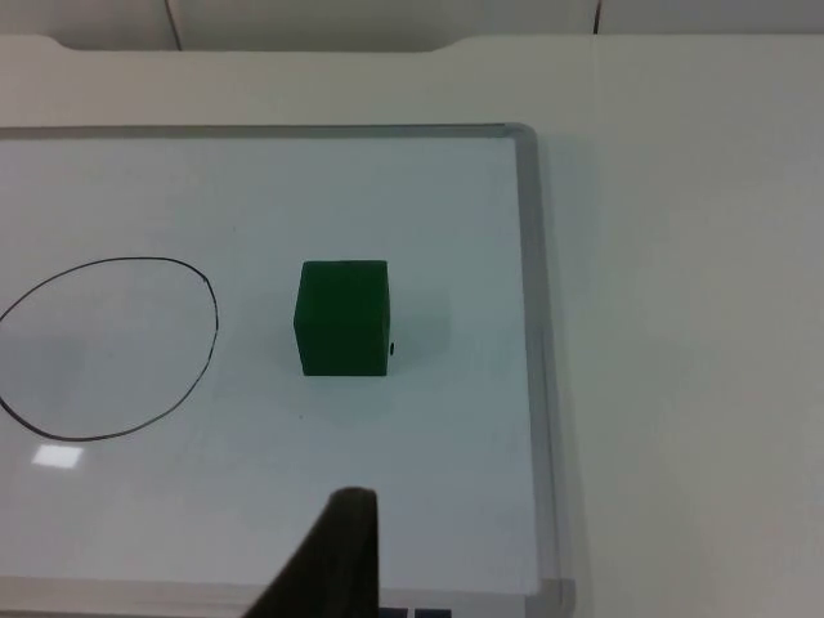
The estimated width of the green cube at (341, 309) is 2.0 in.
In the real scene, the green cube at (341, 309) and the circle at (107, 344) are separated by 6.4 in, point to point.
